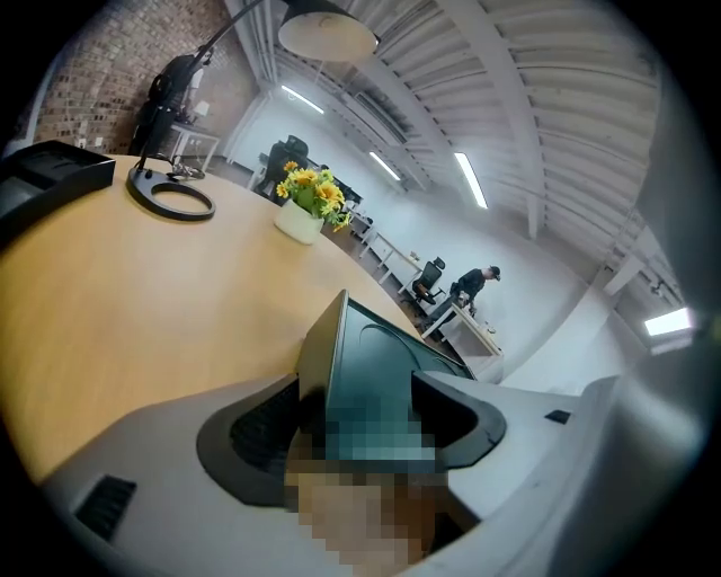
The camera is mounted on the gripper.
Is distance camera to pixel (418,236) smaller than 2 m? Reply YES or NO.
NO
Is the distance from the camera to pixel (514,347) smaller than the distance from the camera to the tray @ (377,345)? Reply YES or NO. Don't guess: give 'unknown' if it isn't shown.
NO
